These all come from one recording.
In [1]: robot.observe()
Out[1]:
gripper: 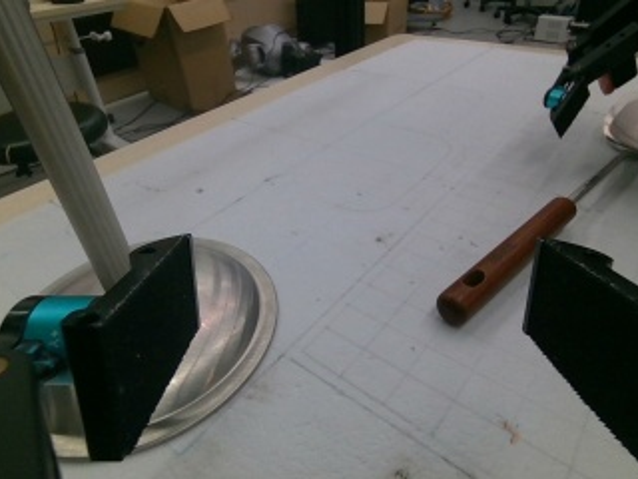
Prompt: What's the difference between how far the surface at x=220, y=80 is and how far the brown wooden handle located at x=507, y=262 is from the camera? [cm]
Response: 205.2 centimetres

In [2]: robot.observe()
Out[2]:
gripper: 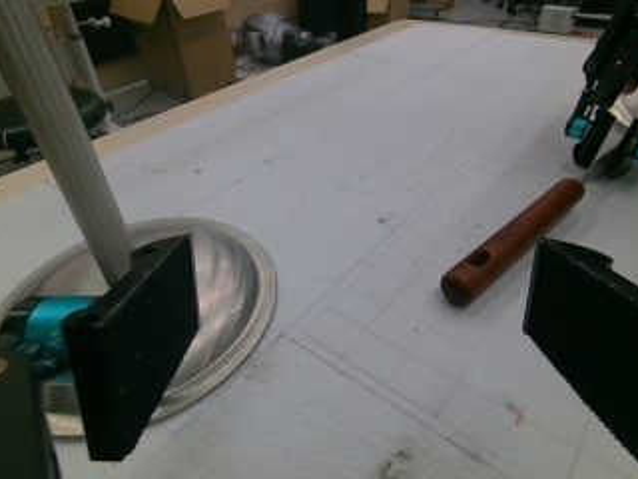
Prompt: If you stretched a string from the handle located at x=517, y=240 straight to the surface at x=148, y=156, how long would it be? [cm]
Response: 29.5 centimetres

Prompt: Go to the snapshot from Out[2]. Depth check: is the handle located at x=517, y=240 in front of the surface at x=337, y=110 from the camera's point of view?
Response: yes

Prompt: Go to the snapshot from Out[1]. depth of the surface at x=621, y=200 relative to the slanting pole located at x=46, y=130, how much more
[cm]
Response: 14.2 centimetres

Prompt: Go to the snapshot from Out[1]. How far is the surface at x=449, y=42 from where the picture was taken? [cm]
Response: 66.9 centimetres

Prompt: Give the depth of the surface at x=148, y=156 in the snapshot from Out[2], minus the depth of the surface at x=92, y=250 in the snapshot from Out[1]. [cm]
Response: 17.1 centimetres

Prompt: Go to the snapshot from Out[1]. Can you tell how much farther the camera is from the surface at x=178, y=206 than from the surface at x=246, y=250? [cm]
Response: 4.8 centimetres

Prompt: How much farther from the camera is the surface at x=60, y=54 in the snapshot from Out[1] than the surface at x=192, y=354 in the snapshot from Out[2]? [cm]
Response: 149.1 centimetres

